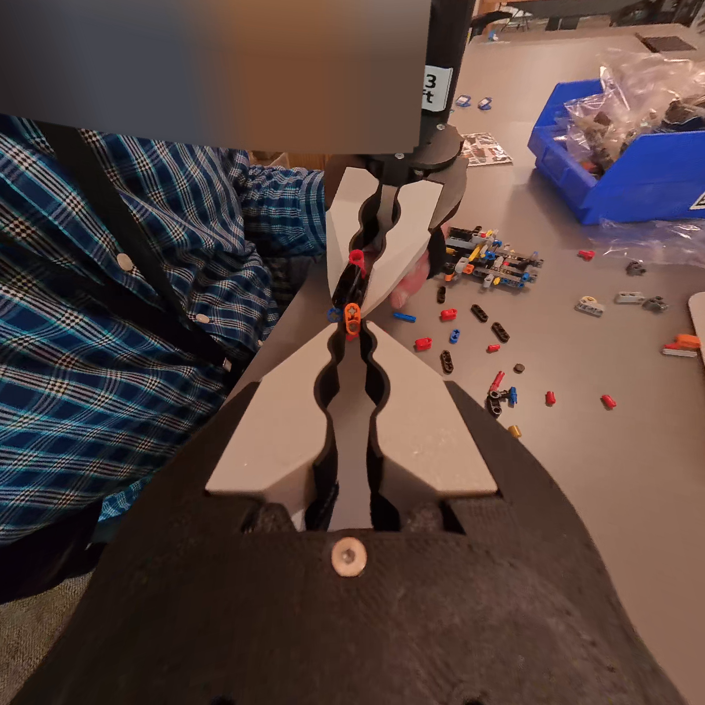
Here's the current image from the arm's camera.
When the blue bin seen at (629, 182) and the grey table seen at (571, 477) are compared by distance to the camera, the closer is the grey table.
The photo places the point at (146, 157) at a depth of 0.189 m.
The vector from the grey table seen at (571, 477) to the blue bin seen at (629, 182) has a length of 0.344 m.
The estimated distance from the point at (246, 380) to the point at (513, 452) is 0.246 m.
The depth of the point at (36, 365) is 0.152 m.
Looking through the camera, the point at (371, 326) is about 0.125 m away.
The distance from the camera to the point at (483, 438) is 0.076 m.
Of the point at (246, 380) and the point at (518, 4), the camera is closer to the point at (246, 380).
